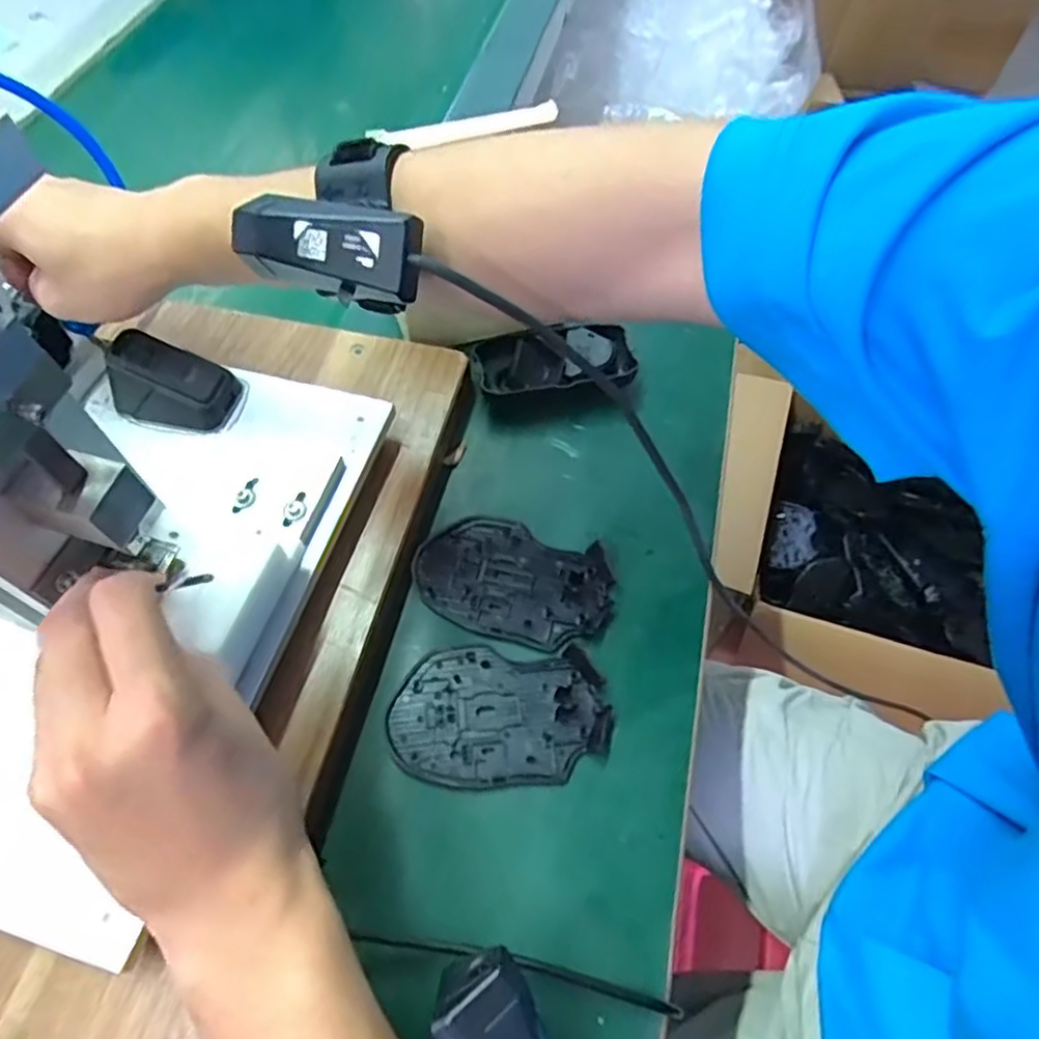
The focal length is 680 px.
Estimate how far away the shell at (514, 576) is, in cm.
41.1
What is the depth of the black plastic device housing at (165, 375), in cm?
39.7
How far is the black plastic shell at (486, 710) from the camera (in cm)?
37.1
